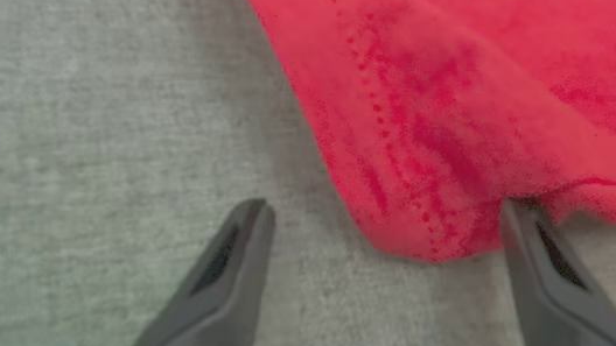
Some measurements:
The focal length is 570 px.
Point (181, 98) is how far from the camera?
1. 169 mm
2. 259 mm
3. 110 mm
3.
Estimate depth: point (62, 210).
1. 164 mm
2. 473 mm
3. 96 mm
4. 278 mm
3.
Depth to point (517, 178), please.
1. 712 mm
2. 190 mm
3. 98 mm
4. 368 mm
3.
